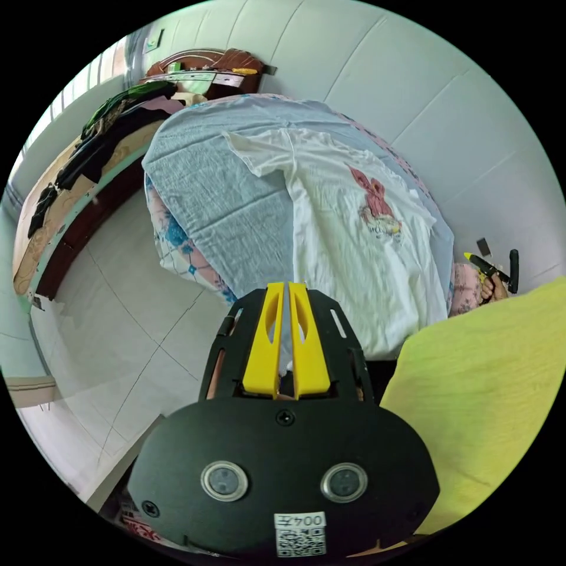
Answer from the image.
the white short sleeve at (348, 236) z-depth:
41.8cm
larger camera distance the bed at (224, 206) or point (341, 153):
Point (341, 153)
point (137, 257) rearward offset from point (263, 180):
73.8cm
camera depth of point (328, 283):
35.8cm
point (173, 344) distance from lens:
111.0cm
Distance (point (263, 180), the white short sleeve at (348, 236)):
27.4cm
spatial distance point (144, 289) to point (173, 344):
53.8cm
